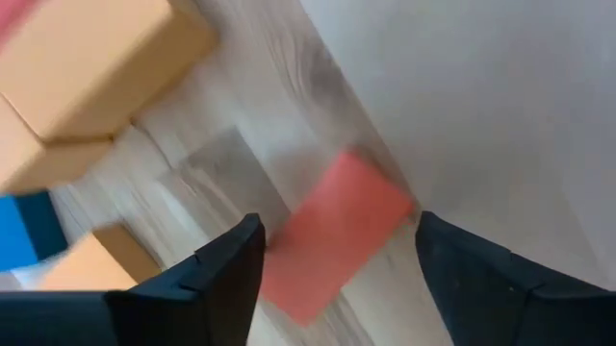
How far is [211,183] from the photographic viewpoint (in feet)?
0.398

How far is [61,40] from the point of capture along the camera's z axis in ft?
0.279

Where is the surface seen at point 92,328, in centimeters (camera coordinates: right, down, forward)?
(-2.6, 1.8, 3.7)

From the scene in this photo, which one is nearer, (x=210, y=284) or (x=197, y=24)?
(x=210, y=284)

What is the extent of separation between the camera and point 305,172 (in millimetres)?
115

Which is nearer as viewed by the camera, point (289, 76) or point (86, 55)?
point (86, 55)

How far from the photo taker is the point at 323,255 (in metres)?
0.109

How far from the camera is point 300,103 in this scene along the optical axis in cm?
11.1

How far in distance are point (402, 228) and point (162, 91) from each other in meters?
0.103

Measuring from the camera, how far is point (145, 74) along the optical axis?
10.0cm

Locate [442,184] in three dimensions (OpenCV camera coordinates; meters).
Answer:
(0.046, 0.003, 0.109)

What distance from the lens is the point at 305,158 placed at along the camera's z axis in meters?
0.114

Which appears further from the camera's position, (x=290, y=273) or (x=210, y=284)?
(x=290, y=273)

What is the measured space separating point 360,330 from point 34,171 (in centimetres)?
12.9

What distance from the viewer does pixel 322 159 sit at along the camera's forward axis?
0.113 metres

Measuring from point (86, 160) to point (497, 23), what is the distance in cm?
15.5

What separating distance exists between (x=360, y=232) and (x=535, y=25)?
0.086 meters

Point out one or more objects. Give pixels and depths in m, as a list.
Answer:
- flat red block (331, 235): 0.108 m
- blue block (23, 235): 0.123 m
